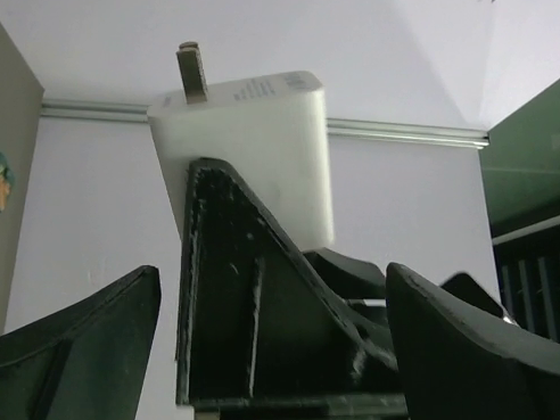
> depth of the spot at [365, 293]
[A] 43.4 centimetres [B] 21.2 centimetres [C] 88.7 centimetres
[B] 21.2 centimetres
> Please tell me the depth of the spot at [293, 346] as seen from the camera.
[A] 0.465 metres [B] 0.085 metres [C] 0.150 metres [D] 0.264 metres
[C] 0.150 metres
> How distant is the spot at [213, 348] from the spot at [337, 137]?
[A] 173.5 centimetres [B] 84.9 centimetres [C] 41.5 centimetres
[B] 84.9 centimetres
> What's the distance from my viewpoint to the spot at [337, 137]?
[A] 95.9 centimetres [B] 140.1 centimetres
[A] 95.9 centimetres
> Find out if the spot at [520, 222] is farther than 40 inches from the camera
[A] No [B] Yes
[B] Yes
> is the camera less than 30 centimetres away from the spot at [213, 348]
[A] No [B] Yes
[B] Yes
